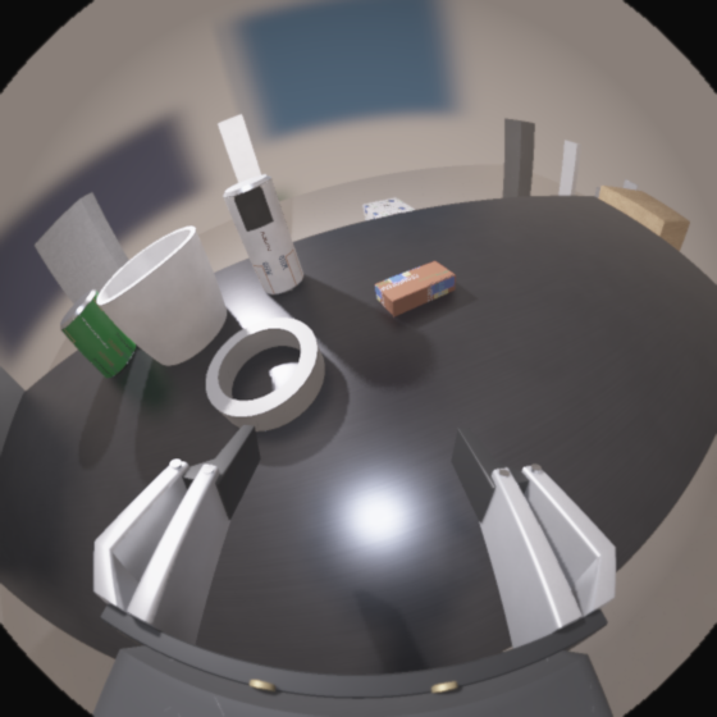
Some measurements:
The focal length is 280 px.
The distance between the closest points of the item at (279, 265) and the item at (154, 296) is 1.7 inches.
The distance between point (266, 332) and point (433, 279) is 6.4 inches.
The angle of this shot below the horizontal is 49 degrees.
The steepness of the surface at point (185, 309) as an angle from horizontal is 84 degrees.
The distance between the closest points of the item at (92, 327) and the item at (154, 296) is 1.4 inches.
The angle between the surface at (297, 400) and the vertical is 1 degree.
